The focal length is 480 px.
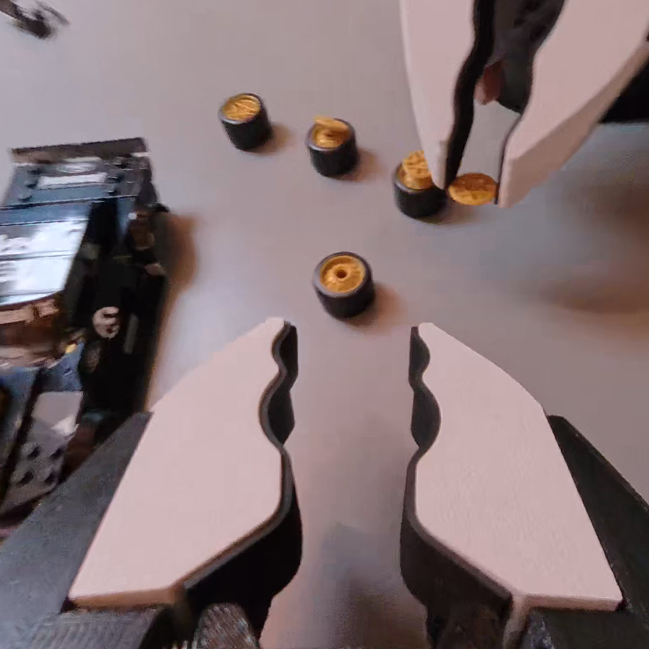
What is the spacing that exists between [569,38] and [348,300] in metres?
0.104

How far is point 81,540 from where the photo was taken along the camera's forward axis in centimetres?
6.8

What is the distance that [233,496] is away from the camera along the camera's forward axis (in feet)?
0.243

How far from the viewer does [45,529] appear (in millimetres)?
70

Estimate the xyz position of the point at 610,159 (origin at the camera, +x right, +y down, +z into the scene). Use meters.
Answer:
(0.132, -0.074, 0.218)

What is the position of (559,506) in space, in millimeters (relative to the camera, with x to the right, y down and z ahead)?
(37, 29, 70)

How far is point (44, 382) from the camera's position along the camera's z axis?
0.174m

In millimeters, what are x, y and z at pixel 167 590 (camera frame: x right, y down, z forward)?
(-20, 35, 61)

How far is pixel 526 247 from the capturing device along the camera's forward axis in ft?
0.660

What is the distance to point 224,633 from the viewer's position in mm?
55

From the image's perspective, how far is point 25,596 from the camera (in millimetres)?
61

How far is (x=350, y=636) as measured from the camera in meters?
0.140

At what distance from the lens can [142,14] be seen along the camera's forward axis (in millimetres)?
342
